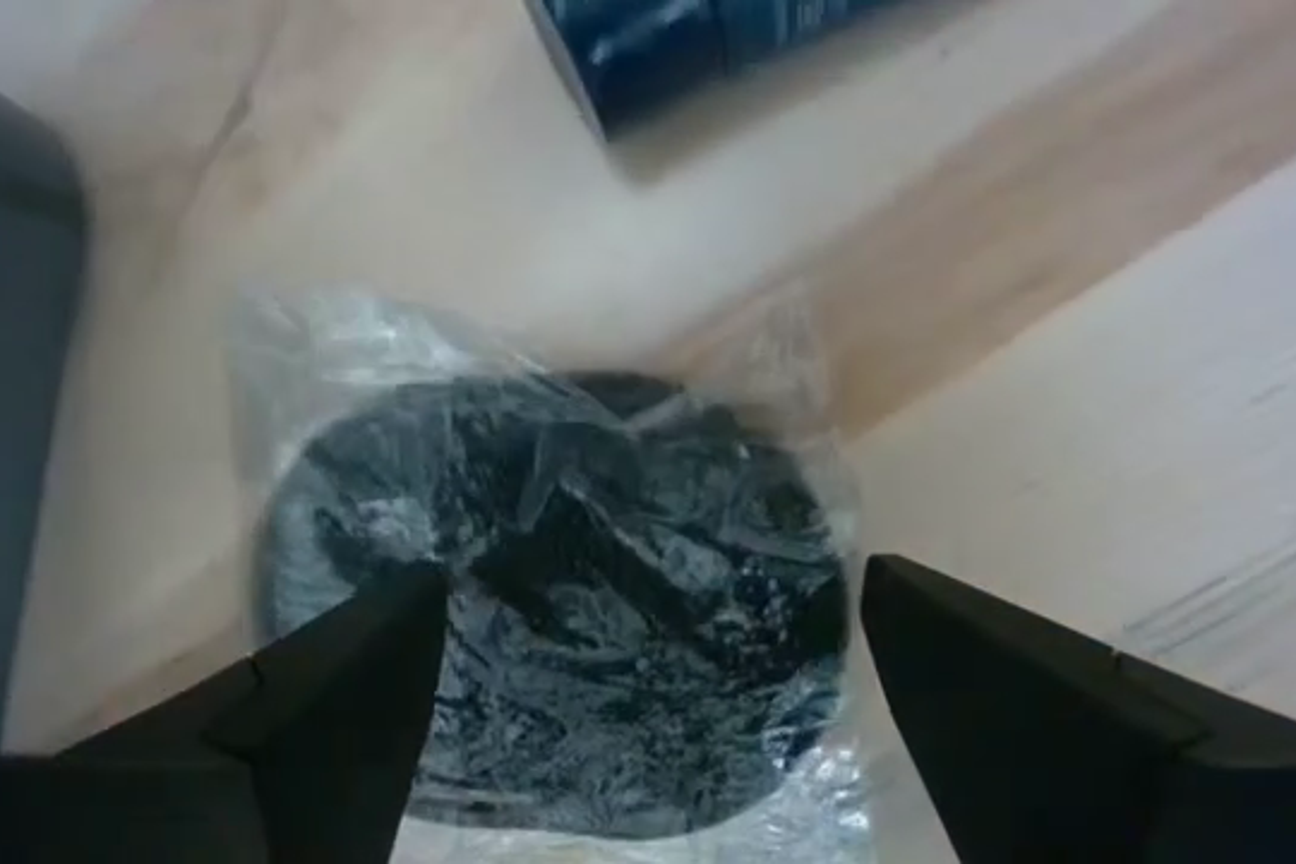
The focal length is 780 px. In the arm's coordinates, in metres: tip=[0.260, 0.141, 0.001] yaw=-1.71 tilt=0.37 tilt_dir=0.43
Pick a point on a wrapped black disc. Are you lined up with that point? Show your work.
Wrapped black disc: pixel (550, 598)
Where the gripper would land: (677, 555)
Gap right in the picture ≈ -0.021 m
Gap up in the picture ≈ -0.008 m
Picture right, in the arm's axes = (cos(yaw), sin(yaw)) = (cos(-1.71), sin(-1.71)) = (-0.139, -0.990)
Picture up, in the arm's axes = (-sin(yaw), cos(yaw)) = (0.990, -0.139)
Move = gap right × picture right + gap up × picture up = -0.021 × (-0.139, -0.990) + (-0.008) × (0.990, -0.139) = (-0.005, 0.022) m
Goal = tip + move = (0.260, 0.141) + (-0.005, 0.022) = (0.255, 0.163) m
Length of the move = √((-0.005)² + 0.022²) = 0.023 m
Lined up (within 0.02 m)? 0.023 ≥ 0.02, so no
